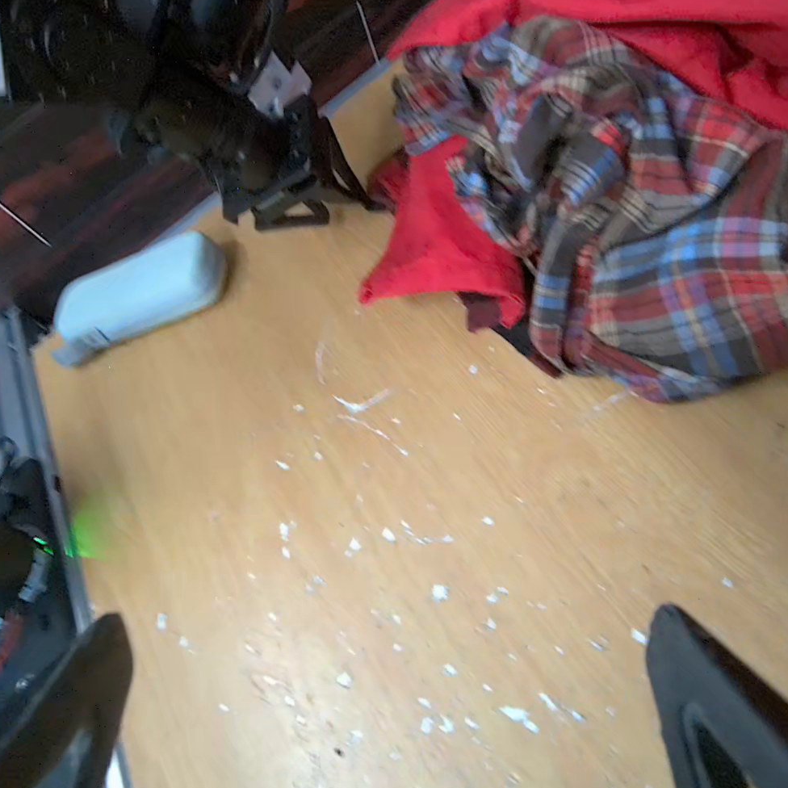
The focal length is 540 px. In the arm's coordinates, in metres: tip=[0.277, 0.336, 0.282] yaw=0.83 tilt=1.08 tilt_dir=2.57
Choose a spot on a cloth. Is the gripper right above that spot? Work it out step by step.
Cloth: pixel (697, 286)
Spot straight below the gripper: (513, 687)
Gap right in the image ≈ 0.135 m
Gap up in the image ≈ 0.171 m
Image right, in the arm's axes = (cos(yaw), sin(yaw)) = (cos(0.83), sin(0.83)) = (0.675, 0.738)
Image up, in the arm's axes = (-sin(yaw), cos(yaw)) = (-0.738, 0.675)
Move = gap right × image right + gap up × image up = 0.135 × (0.675, 0.738) + 0.171 × (-0.738, 0.675) = (-0.035, 0.215) m
Goal = tip + move = (0.277, 0.336) + (-0.035, 0.215) = (0.242, 0.551) m
Length of the move = √((-0.035)² + 0.215²) = 0.218 m
Lined up (within 0.02 m)? 0.218 ≥ 0.02, so no
